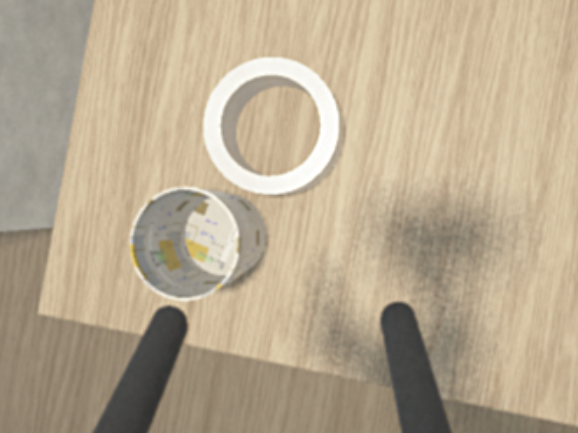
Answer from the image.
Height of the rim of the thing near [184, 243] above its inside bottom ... 9.7 centimeters
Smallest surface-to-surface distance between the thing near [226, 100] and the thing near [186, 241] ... 0.9 centimeters
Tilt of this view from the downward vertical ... 10 deg
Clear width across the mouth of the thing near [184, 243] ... 7.1 centimeters
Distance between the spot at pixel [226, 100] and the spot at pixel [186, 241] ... 12.4 centimeters
